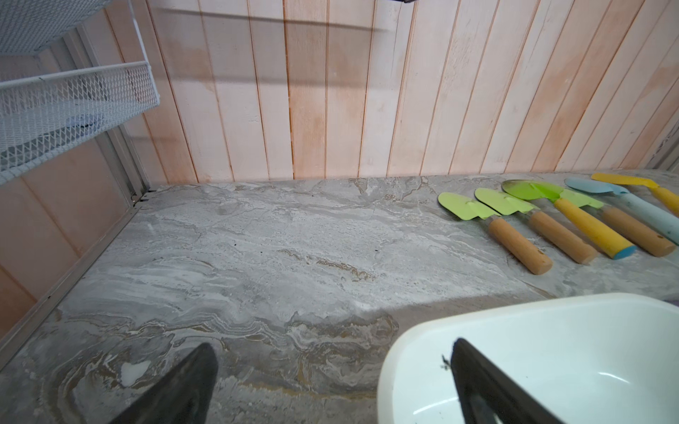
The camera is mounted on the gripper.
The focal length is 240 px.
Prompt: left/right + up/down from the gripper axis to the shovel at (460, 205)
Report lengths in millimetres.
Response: right: 197 mm and down: 63 mm

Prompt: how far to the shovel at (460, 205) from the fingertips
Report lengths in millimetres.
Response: approx 342 mm

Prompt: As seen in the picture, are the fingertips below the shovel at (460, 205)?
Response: yes

